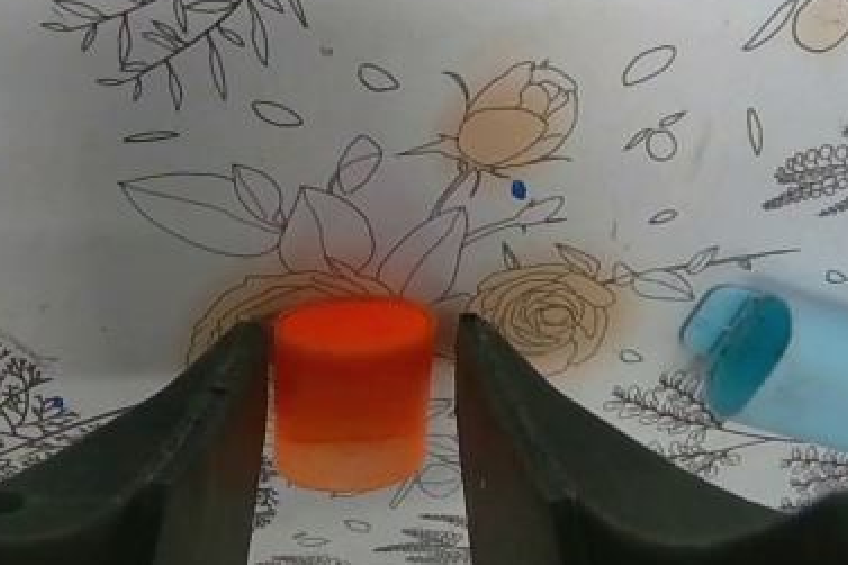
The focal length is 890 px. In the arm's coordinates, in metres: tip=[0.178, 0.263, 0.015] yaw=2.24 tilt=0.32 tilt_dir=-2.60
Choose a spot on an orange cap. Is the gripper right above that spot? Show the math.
Orange cap: pixel (352, 359)
Going straight down, the gripper lands at: (361, 342)
Gap right in the picture ≈ -0.002 m
Gap up in the picture ≈ 0.004 m
Picture right, in the arm's axes = (cos(yaw), sin(yaw)) = (cos(2.24), sin(2.24)) = (-0.620, 0.784)
Picture up, in the arm's axes = (-sin(yaw), cos(yaw)) = (-0.784, -0.620)
Move = gap right * picture right + gap up * picture up = -0.002 * (-0.620, 0.784) + 0.004 * (-0.784, -0.620) = (-0.002, -0.004) m
Target = tip + move = (0.178, 0.263) + (-0.002, -0.004) = (0.176, 0.259) m
Distance to move = sqrt((-0.002)^2 + (-0.004)^2) = 0.004 m
Lined up (within 0.02 m)? 0.004 < 0.02, so yes
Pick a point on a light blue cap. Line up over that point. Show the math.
Light blue cap: pixel (806, 370)
Going straight down, the gripper lands at: (361, 342)
Gap right in the picture ≈ 0.070 m
Gap up in the picture ≈ 0.003 m
Picture right, in the arm's axes = (cos(yaw), sin(yaw)) = (cos(2.24), sin(2.24)) = (-0.620, 0.784)
Picture up, in the arm's axes = (-sin(yaw), cos(yaw)) = (-0.784, -0.620)
Move = gap right * picture right + gap up * picture up = 0.070 * (-0.620, 0.784) + 0.003 * (-0.784, -0.620) = (-0.046, 0.053) m
Target = tip + move = (0.178, 0.263) + (-0.046, 0.053) = (0.132, 0.316) m
Distance to move = sqrt((-0.046)^2 + 0.053^2) = 0.070 m
Lined up already (within 0.02 m)? 0.070 >= 0.02, so no
